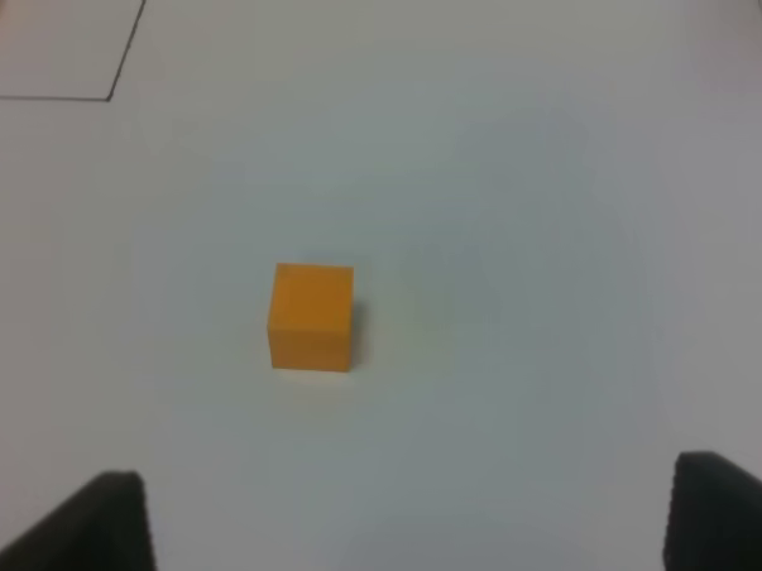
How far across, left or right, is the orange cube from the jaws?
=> Left 2.7 centimeters
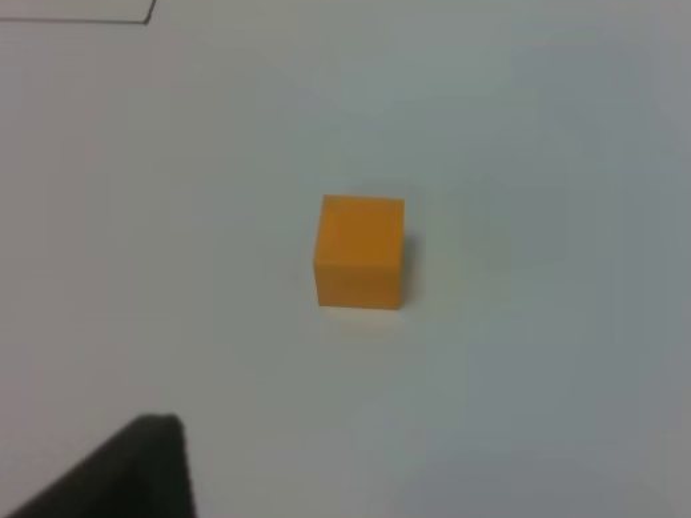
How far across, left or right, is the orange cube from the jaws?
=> Left 2.7 centimeters
